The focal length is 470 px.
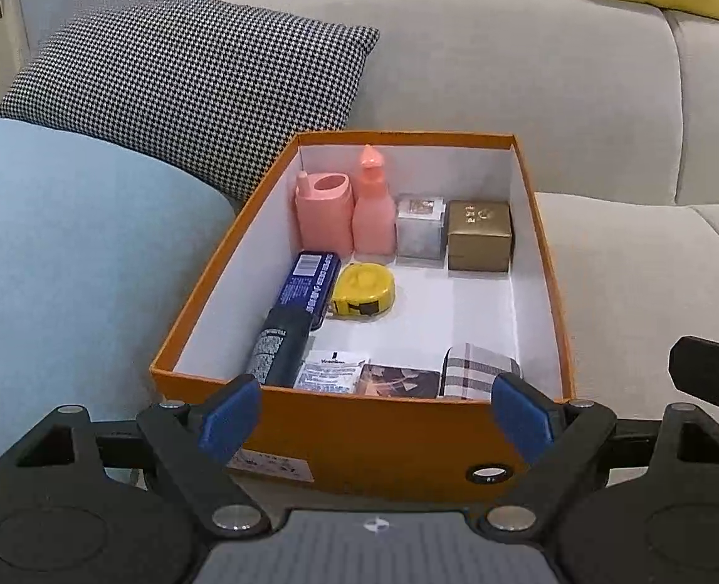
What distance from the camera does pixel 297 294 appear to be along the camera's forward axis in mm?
406

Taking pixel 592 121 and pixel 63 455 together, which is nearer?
pixel 63 455

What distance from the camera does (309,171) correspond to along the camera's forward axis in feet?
1.53

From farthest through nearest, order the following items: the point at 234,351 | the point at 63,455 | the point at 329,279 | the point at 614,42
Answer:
the point at 614,42, the point at 329,279, the point at 234,351, the point at 63,455

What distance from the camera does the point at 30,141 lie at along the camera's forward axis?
441 millimetres

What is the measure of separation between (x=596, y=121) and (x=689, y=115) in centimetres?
17.3

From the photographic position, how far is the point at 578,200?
23.87 inches

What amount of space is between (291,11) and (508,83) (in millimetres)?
327

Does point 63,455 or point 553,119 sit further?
point 553,119

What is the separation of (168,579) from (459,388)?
276mm

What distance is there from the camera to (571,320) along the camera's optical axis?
43.1cm

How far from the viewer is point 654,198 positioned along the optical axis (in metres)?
0.63

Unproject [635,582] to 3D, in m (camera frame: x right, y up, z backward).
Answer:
(0.035, -0.038, -0.044)

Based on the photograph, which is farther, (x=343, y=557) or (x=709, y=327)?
(x=709, y=327)

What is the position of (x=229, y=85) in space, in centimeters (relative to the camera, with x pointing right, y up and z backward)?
(-15.3, 23.7, -49.2)

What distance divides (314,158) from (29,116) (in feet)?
1.33

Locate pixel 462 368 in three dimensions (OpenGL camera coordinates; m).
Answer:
(0.073, -0.054, -0.324)

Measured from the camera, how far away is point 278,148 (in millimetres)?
505

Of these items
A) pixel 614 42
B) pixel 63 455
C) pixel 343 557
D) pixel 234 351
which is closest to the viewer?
pixel 343 557

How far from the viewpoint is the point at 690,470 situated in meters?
0.06

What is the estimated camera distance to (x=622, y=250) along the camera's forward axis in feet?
1.68

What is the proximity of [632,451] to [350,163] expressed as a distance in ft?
1.34

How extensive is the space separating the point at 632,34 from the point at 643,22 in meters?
0.03
